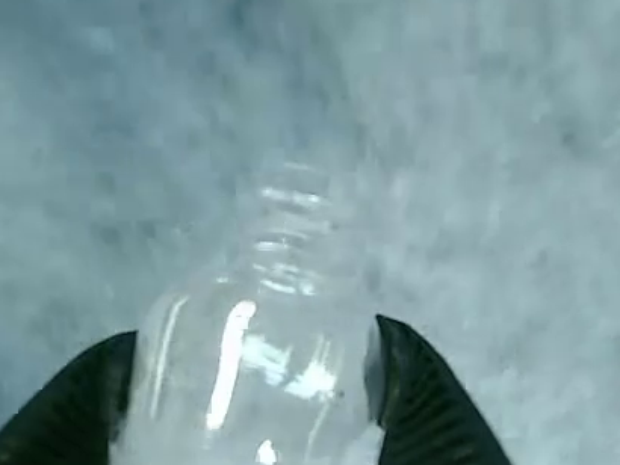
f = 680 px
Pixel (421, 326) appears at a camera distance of 6.8 in.
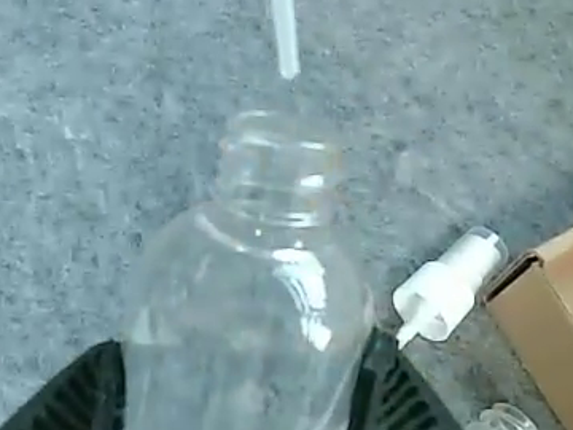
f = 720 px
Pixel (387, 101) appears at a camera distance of 11.8 in.
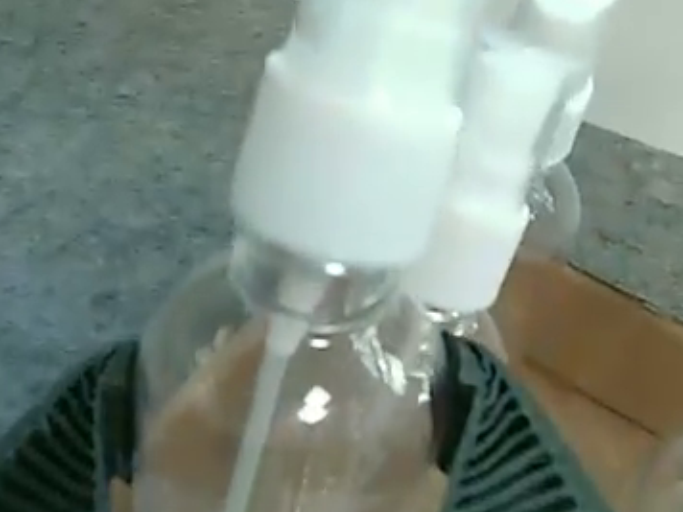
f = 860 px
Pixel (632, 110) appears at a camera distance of 14.7 in.
